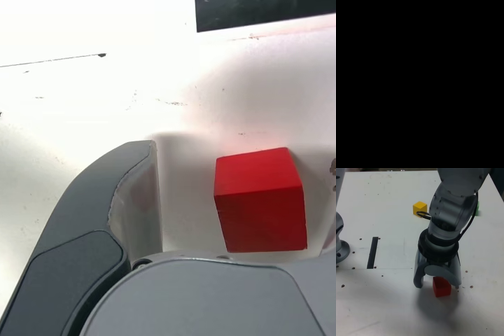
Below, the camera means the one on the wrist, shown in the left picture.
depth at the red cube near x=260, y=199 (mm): 130
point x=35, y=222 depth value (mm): 229
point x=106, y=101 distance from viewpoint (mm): 162
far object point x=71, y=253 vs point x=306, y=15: point x=306, y=15
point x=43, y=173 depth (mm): 200
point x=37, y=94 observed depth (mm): 168
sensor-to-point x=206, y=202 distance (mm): 186
